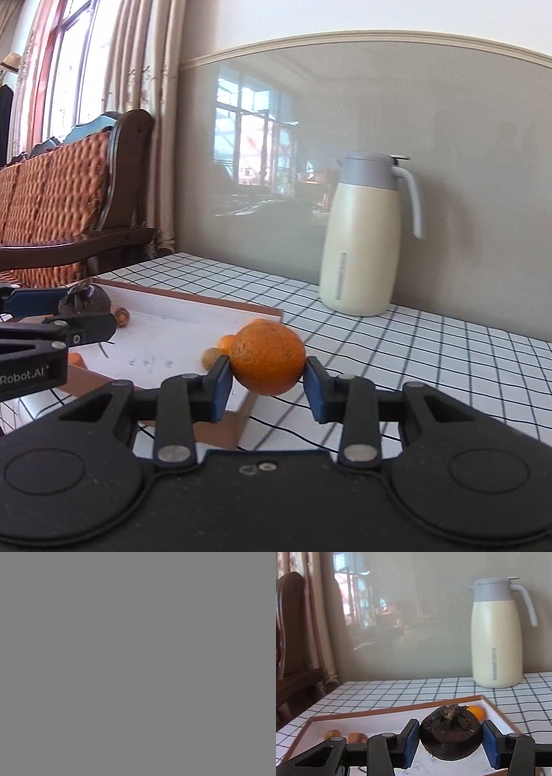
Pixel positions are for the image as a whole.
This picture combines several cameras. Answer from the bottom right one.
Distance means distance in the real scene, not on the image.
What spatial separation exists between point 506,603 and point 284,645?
0.652m

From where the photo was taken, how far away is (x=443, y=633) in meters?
0.700

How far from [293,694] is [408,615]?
16.77 inches

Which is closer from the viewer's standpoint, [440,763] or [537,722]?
[440,763]

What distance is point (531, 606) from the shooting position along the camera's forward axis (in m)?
0.499

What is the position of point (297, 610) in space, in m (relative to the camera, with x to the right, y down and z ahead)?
(-0.404, -0.181, 0.706)

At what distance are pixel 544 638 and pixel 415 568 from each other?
452 millimetres

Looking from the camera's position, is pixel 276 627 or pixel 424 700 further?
pixel 276 627

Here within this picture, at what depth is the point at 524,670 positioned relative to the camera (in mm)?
654

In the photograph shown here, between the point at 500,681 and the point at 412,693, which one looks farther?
the point at 412,693

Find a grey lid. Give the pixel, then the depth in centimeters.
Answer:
[493, 591], 50.7 centimeters

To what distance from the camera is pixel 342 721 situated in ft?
1.341

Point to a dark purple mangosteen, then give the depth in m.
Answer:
[450,732], 0.134 m

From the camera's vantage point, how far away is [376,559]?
0.700m

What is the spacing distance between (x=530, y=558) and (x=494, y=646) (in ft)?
1.036

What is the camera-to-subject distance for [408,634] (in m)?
0.731

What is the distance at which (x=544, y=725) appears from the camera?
0.349 m

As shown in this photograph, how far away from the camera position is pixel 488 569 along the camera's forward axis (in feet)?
2.023

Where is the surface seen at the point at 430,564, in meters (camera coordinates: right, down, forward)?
(0.042, -0.304, 0.660)
